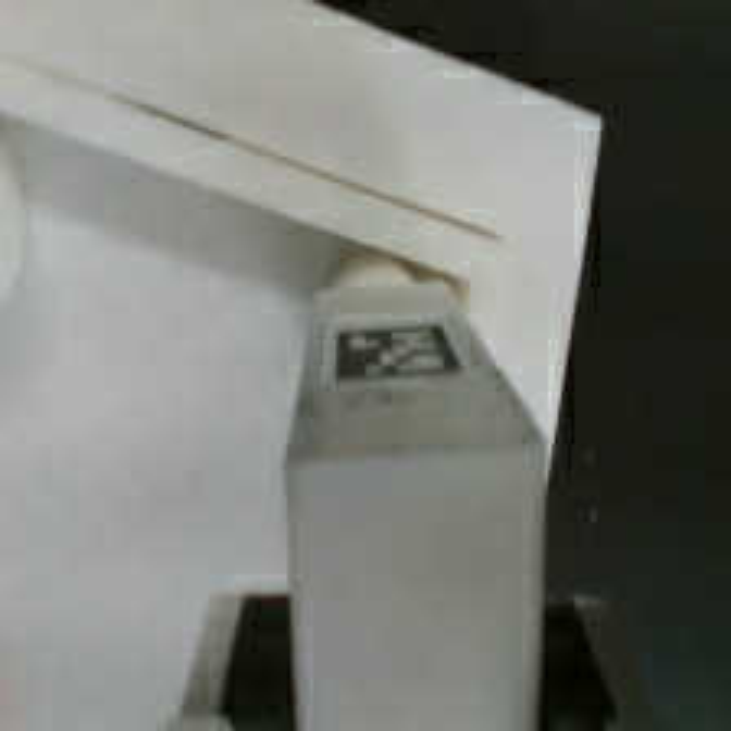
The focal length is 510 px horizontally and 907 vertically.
The point at (210, 484) is how far from the camera (cm)? A rough figure will do. Just the number.
=> 16
Find the difference in distance from the camera, the point at (660, 644) versus the point at (487, 122). In cm, please. A rough figure will do. Just the number.
=> 5
Work out how far the point at (647, 347) is from the camera's viewpoint. In cm, please. A rough figure will do. Just the number.
=> 17
Distance of the point at (269, 589) from the lens (cm)? A rough figure will do. Just the number.
=> 17
Tell me the distance from the viewpoint to the point at (628, 389). In cm, please. A rough figure will do. Just the number.
=> 17
Can you estimate how far the point at (210, 484) is from the point at (57, 445) (cm)? A rough figure will do. Just the number.
=> 4
Range to the point at (57, 445) (cm)? A rough figure will do. Just the number.
=> 15
